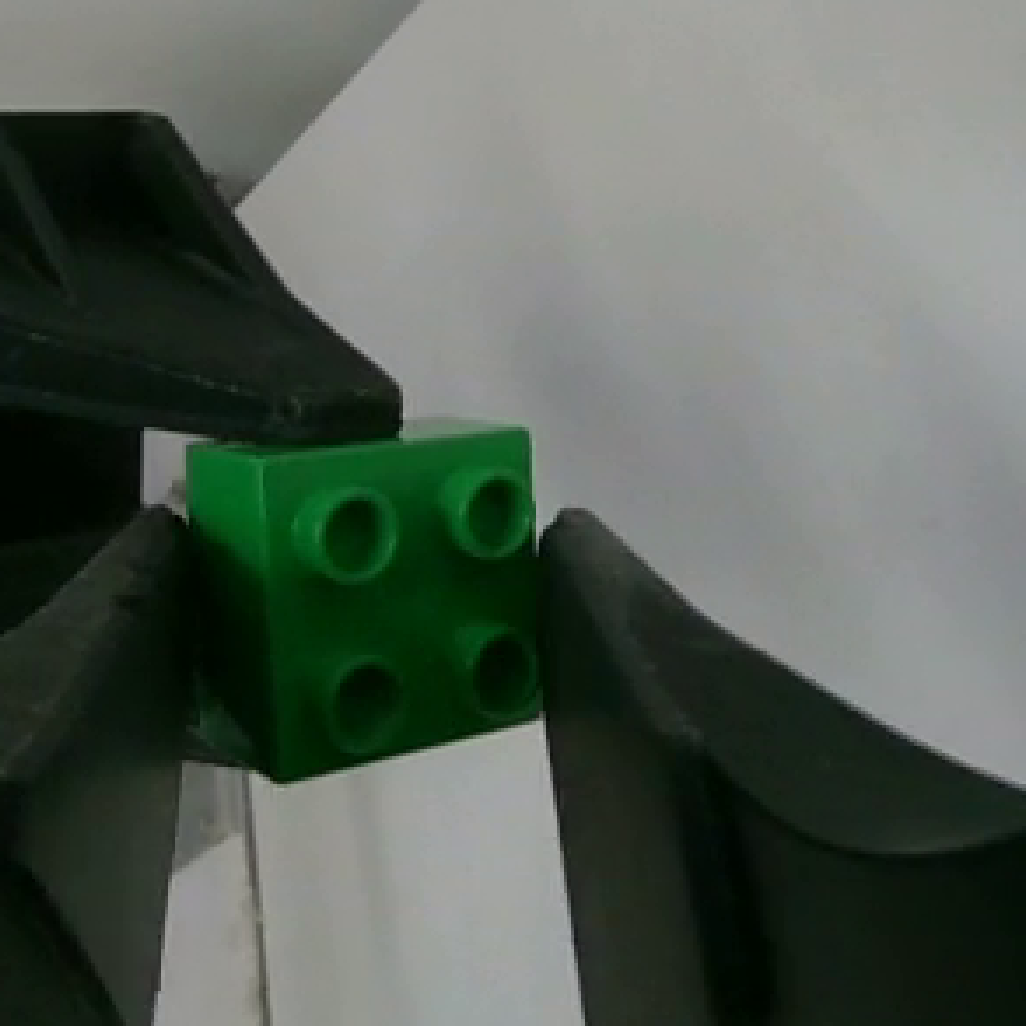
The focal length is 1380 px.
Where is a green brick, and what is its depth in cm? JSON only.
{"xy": [372, 565], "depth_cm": 12.7}
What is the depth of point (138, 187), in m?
0.19
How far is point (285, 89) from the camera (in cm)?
86.0
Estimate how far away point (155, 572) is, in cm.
12.4
